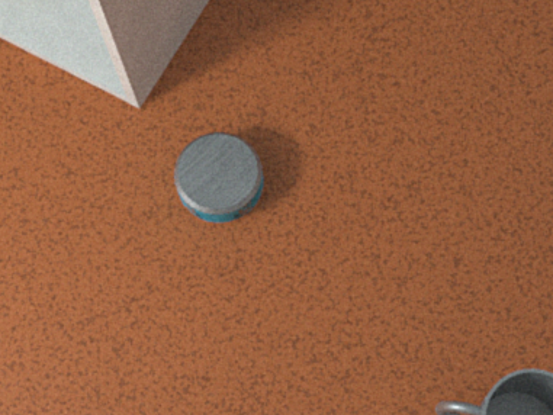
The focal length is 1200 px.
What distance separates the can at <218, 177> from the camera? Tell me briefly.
Roughly 1156mm.
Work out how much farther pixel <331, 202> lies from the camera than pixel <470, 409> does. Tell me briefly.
161mm farther.
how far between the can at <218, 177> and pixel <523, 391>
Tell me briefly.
About 350mm, straight-line.
